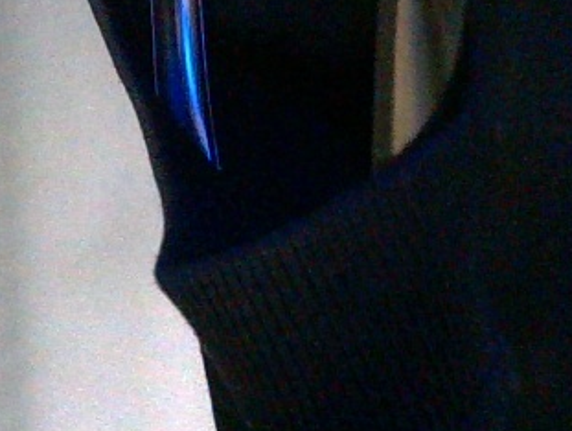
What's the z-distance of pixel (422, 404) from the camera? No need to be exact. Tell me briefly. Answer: Maybe 7 cm.
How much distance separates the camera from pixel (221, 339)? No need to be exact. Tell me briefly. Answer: Roughly 6 cm from the viewpoint.
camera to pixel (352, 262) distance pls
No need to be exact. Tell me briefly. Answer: 6 cm.
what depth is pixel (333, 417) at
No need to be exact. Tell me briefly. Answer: That's 7 cm.
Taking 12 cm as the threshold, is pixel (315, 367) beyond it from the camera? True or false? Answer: False.
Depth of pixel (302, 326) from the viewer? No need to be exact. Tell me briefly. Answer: Close to 6 cm.
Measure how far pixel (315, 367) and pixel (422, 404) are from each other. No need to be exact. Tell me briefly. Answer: Just about 1 cm.
